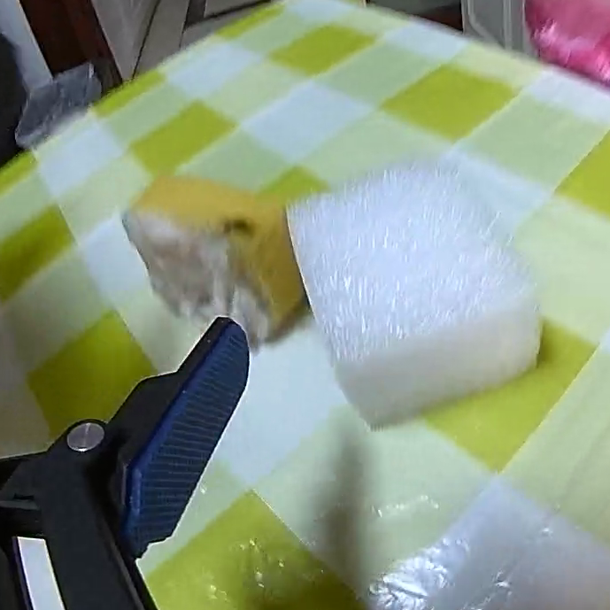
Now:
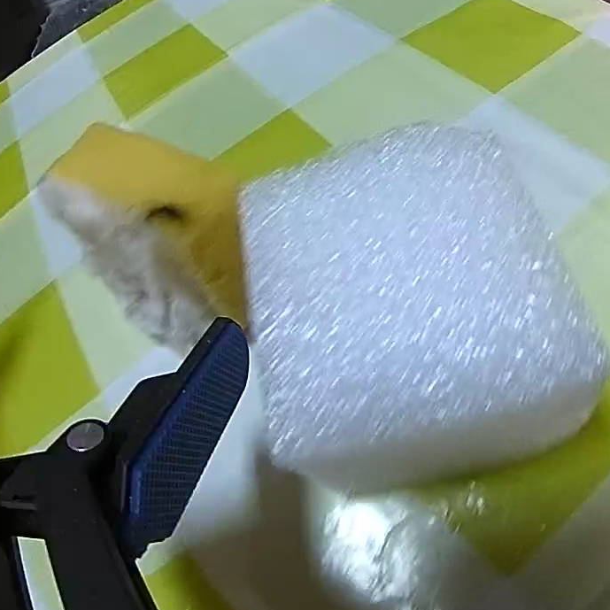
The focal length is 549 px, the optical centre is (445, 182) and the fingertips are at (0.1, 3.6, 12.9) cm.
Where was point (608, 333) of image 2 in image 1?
[547, 299]
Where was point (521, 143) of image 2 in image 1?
[477, 176]
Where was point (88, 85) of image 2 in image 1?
[116, 155]
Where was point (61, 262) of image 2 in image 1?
[117, 290]
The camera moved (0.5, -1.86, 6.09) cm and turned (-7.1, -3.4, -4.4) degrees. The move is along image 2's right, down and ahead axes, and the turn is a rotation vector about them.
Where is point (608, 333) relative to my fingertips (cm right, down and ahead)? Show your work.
In image 1: (547, 299)
Lens distortion: significant, but it mostly cancels in the depth
Without the rotation = (547, 299) rotated by (7.1, 3.4, 4.4) degrees = (572, 239)
Parallax in y = 239 - 333 = -94 px
Pixels from centre = 239 - 182 = 57 px
Depth = (focal length * move down - pixels from centre * move ahead) / parallax = (549 * (-1.86) - 57 * 6.09) / (-94) = (-1021.14 - 347.13) / (-94) = -1368.27 / (-94) = 14.6 cm
Right of the camera: about 4.6 cm
Down from the camera: about 4.3 cm
Offset = (right, down, depth) - fingertips = (4.6, 4.3, 14.6) - (0.1, 3.6, 12.9) = (4.5, 0.7, 1.7) cm
Between the fingers? maybe
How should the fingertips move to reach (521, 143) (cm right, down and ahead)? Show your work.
In image 1: (477, 176)
Lens distortion: small
Without the rotation = (477, 176) rotated by (7.1, 3.4, 4.4) degrees = (513, 111)
Parallax in y = 111 - 143 = -32 px
Pixels from centre = 111 - 182 = -71 px
Depth = (focal length * move down - pixels from centre * move ahead) / parallax = (549 * (-1.86) - (-71) * 6.09) / (-32) = (-1021.14 - (-432.39)) / (-32) = -588.75 / (-32) = 18.4 cm
Right of the camera = (x - centre x) * depth / focal length = (521 - 445) * 18.4 / 549 = 2.5 cm
Down from the camera = (y - centre y) * depth / focal length = (143 - 182) * 18.4 / 549 = -1.3 cm
Offset = (right, down, depth) - fingertips = (2.5, -1.3, 18.4) - (0.1, 3.6, 12.9) = (2.4, -4.9, 5.5) cm
Between the fingers? no
